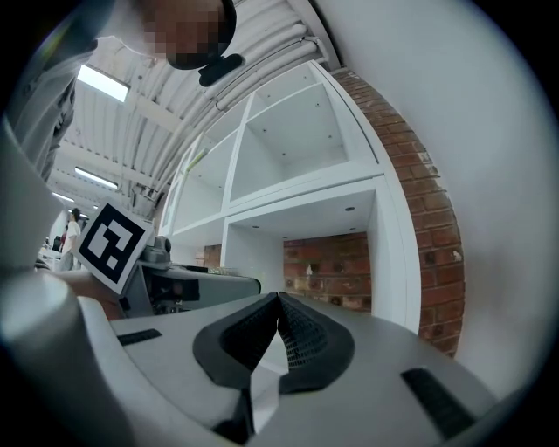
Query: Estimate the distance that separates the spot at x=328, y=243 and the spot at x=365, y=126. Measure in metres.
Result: 0.363
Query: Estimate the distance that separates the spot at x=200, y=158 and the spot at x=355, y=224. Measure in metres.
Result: 0.634
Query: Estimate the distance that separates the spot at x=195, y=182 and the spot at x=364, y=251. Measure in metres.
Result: 0.795
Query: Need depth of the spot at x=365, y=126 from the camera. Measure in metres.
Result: 0.149
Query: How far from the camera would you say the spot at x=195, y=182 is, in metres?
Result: 0.591
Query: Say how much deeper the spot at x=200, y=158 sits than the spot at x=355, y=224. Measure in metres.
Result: 0.231
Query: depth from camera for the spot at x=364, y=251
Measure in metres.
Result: 0.372
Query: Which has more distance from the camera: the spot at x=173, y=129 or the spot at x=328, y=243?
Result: spot at x=173, y=129
